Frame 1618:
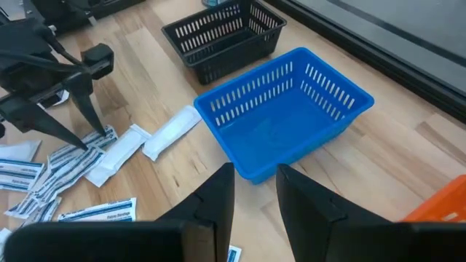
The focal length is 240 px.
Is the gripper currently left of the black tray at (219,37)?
Nope
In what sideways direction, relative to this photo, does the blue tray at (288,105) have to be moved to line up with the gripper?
left
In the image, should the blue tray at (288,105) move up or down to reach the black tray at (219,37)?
up
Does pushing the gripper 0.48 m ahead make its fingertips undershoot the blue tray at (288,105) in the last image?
Nope
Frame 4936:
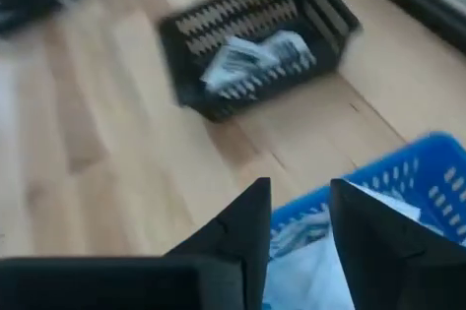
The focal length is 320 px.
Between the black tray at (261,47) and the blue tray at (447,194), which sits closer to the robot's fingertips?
blue tray
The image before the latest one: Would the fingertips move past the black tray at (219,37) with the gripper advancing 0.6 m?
Yep
